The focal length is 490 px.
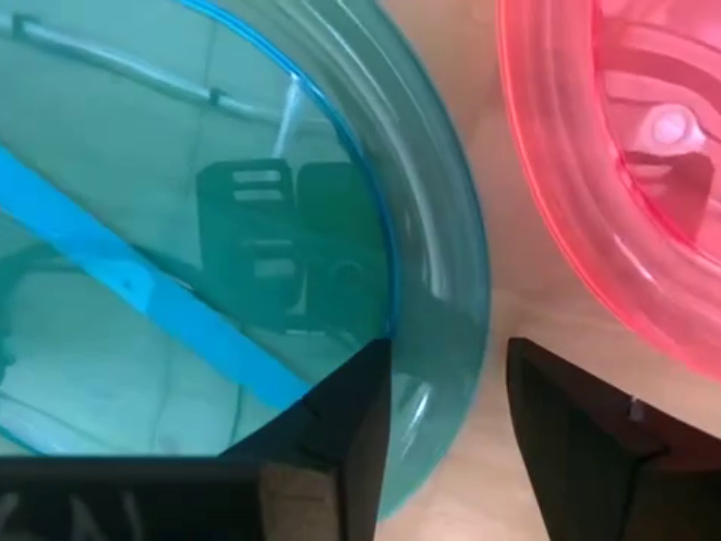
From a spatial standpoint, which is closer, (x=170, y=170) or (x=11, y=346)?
(x=170, y=170)

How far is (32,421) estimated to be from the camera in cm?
13.2

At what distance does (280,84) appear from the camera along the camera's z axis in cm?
9.2

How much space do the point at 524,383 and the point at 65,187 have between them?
102 millimetres

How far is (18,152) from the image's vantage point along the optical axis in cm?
10.6

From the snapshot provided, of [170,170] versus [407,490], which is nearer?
[170,170]

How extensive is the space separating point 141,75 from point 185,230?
0.101ft

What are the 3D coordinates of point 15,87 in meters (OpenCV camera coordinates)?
(-0.067, -0.035, 0.100)

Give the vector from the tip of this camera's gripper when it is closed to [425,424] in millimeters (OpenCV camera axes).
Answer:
(-4, 17, 7)

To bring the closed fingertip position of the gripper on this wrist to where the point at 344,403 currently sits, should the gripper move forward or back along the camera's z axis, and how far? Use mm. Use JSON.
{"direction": "back", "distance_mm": 34}

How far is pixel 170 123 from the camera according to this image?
0.098 metres

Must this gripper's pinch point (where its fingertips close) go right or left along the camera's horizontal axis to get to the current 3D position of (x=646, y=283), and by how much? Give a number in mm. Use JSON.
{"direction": "right", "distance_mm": 41}

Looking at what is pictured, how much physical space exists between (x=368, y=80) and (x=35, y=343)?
10.3 centimetres

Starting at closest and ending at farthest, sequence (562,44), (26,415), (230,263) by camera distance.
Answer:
(562,44) < (230,263) < (26,415)

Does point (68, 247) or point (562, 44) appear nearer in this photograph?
point (562, 44)

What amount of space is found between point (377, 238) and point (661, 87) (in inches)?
2.36

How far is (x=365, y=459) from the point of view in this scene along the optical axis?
74mm

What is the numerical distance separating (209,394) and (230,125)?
64mm

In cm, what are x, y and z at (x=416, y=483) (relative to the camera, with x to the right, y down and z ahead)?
(1.5, 5.5, 12.5)

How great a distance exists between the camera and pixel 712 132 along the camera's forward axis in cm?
8.6

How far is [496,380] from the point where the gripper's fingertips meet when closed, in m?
0.014

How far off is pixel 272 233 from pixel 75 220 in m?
0.044

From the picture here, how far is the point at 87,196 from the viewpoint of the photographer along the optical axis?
0.107 meters

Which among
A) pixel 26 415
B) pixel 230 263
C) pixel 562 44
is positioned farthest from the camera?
pixel 26 415

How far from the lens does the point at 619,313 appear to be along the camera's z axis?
0.331 feet

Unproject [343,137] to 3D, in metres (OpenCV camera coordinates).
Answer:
(-0.003, -0.025, 0.093)

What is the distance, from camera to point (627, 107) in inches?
3.40
